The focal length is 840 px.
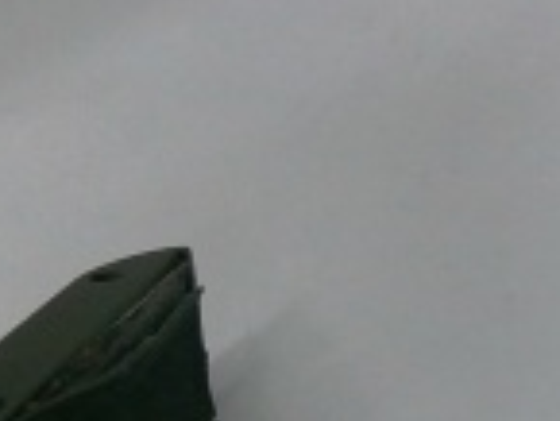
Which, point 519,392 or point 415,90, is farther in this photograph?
point 415,90

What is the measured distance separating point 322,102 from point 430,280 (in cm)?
3.4

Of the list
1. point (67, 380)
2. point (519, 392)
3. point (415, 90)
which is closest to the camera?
point (67, 380)

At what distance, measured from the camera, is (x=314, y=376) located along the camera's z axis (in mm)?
106

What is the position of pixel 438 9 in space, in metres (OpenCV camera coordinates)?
(0.025, -0.032, 0.134)

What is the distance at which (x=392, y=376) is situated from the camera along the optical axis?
103mm

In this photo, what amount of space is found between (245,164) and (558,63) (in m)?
0.049

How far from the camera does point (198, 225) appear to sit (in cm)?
12.2

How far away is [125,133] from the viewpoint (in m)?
0.133

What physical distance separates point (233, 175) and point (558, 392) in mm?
55

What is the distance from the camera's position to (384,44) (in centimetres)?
13.3

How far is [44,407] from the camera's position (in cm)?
6.7

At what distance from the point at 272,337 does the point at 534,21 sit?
64 mm

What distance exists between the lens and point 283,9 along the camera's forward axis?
0.141m

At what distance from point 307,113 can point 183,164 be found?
0.019 m

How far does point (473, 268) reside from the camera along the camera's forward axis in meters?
0.109

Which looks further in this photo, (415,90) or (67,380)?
(415,90)

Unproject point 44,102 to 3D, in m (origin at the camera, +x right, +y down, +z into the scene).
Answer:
(-0.033, -0.016, 0.139)

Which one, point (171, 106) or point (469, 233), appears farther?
point (171, 106)

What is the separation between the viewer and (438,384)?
0.333 ft

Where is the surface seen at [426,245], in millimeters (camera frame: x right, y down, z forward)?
(20, 5, 112)

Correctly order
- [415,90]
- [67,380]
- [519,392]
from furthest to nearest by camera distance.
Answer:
[415,90]
[519,392]
[67,380]
